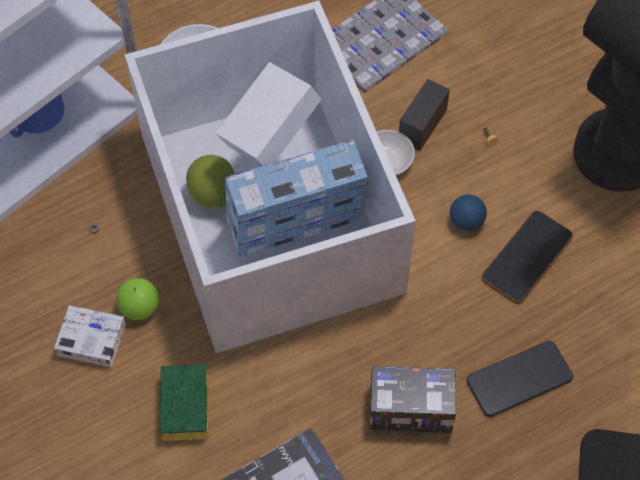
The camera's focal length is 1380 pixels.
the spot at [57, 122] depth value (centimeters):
220
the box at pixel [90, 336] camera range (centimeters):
201
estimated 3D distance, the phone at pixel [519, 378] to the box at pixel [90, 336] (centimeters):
62
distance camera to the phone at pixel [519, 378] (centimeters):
200
